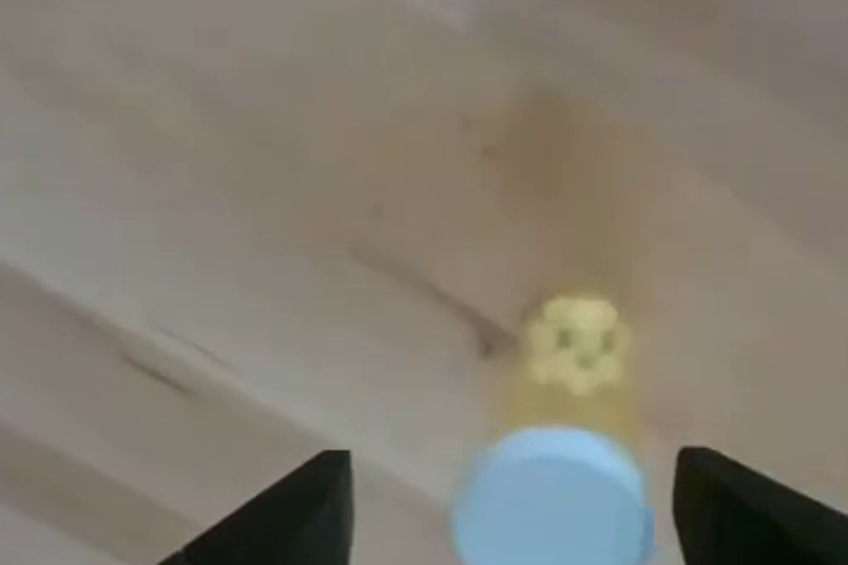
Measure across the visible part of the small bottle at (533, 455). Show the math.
Real size ≈ 1.9 cm
Edge pixels: (472, 462), (632, 444)
Apparent size = √((632 - 472)² + (462 - 444)²) = 161 px
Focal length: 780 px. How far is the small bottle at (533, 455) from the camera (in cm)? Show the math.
Distance = focal length × real size / apparent size = 780 × 1.9 / 161 = 9.2 cm
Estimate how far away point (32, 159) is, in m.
0.16
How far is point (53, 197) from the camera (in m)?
0.16
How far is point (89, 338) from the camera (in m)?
0.17
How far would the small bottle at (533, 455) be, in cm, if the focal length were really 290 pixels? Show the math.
Distance = focal length × real size / apparent size = 290 × 1.9 / 161 = 3.4 cm
